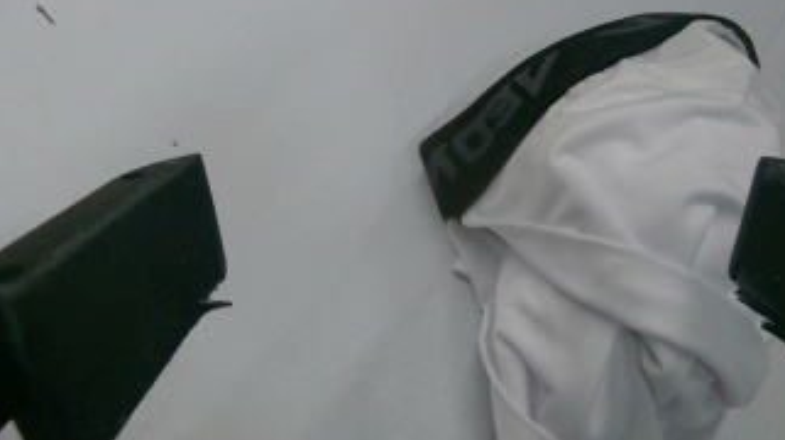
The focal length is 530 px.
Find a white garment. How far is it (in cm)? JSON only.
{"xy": [622, 348], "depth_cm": 13.4}
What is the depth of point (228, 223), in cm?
19.9
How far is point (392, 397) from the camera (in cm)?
17.9
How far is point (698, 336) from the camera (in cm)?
12.8
